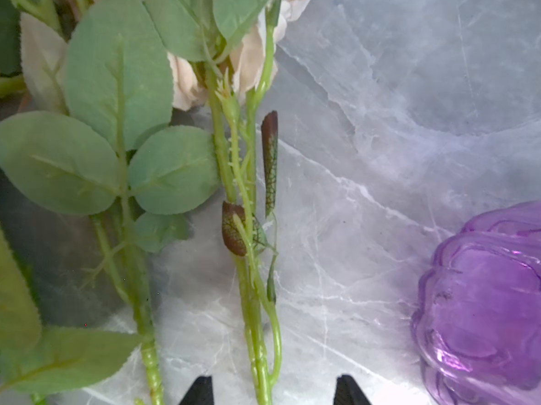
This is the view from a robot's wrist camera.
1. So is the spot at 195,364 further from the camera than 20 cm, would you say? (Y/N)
N
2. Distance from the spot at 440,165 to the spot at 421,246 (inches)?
about 1.6 in
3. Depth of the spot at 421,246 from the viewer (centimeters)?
about 15.3 cm
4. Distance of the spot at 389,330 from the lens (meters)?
about 0.149 m
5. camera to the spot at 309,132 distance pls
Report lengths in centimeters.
about 15.2 cm
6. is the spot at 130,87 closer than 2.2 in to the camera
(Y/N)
N
